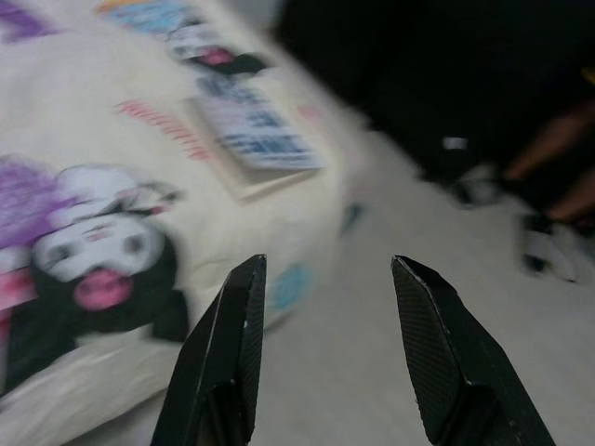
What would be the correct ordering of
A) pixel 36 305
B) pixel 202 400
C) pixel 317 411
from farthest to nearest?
1. pixel 317 411
2. pixel 36 305
3. pixel 202 400

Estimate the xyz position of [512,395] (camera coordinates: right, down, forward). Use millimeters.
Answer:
(37, 31, 65)

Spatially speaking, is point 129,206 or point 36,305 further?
point 129,206

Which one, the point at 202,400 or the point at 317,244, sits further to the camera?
the point at 317,244

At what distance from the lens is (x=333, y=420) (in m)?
0.818

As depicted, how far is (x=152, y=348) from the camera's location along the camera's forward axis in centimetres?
40.8

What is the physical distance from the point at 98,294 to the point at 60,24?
47.4cm

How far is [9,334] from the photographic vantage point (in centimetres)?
32.2

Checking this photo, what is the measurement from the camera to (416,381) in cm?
9.2

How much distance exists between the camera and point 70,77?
51.5cm

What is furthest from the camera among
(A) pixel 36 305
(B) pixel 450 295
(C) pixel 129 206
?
(C) pixel 129 206

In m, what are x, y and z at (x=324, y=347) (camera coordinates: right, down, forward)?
(0.064, 0.307, 0.899)

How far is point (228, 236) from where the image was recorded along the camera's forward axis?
18.24 inches

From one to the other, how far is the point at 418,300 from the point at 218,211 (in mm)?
396

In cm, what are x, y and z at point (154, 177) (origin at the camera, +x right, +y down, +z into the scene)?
(-17.2, -5.1, 45.1)

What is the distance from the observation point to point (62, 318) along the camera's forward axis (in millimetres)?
344

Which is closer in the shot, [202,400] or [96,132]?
[202,400]

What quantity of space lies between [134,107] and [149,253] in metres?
0.237

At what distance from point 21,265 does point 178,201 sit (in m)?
0.164

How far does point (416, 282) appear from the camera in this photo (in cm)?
9.4

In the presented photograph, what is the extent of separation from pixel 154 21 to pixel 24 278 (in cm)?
52.3

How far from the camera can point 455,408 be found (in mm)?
71

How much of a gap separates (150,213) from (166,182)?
0.172 ft
